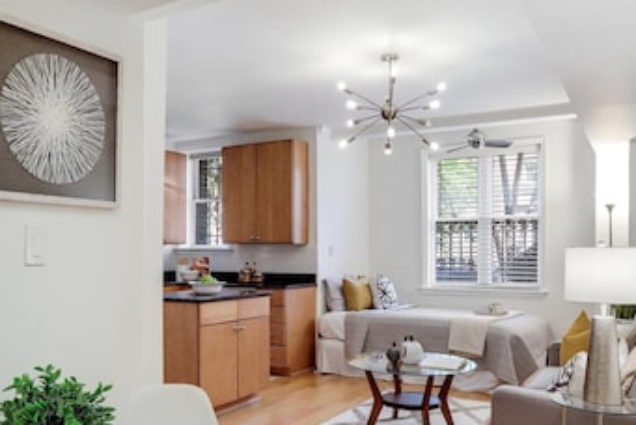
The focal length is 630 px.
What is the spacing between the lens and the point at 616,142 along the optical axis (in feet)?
19.4

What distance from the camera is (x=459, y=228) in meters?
7.20

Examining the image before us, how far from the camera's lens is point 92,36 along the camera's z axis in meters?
2.07

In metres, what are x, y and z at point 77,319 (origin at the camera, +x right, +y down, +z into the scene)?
(-0.79, 0.35, 1.96)

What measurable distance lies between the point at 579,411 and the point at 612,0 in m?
1.74

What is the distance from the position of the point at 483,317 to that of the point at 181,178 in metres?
3.68

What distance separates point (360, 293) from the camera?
6656 mm

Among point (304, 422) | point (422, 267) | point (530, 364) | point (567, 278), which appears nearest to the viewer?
point (567, 278)

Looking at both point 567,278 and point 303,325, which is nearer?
point 567,278

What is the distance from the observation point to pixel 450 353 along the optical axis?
18.4 ft

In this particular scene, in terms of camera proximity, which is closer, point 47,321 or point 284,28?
point 47,321

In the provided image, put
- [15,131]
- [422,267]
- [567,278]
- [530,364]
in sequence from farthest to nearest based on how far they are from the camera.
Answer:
1. [422,267]
2. [530,364]
3. [567,278]
4. [15,131]

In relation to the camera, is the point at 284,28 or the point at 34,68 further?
the point at 284,28

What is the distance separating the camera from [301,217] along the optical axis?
6.57 m

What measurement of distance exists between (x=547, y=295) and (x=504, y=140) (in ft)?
5.41

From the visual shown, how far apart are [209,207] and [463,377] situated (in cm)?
350

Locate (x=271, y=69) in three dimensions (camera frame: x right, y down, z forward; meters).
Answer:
(-0.36, -1.04, 4.74)

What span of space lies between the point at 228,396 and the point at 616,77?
3.32 metres

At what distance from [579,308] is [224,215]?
12.3 ft

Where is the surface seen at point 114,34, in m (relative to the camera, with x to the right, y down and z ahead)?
(-0.71, -0.61, 2.16)

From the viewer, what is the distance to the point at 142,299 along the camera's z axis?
7.30 ft

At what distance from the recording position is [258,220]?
21.8 ft

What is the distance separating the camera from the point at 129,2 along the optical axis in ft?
6.95
